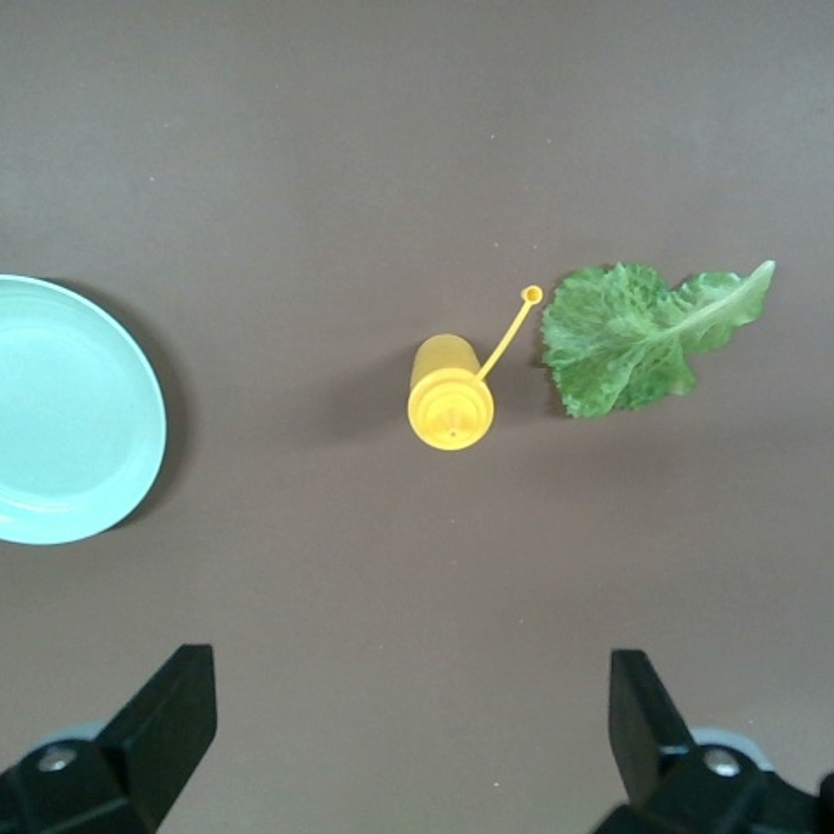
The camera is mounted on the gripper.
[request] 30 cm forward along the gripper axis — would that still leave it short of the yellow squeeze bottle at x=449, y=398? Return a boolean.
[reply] False
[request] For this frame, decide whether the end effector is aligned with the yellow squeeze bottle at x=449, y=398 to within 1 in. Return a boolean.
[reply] False
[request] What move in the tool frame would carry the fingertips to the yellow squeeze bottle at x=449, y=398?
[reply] 0.5 cm to the right; 4.8 cm up; 20.7 cm forward
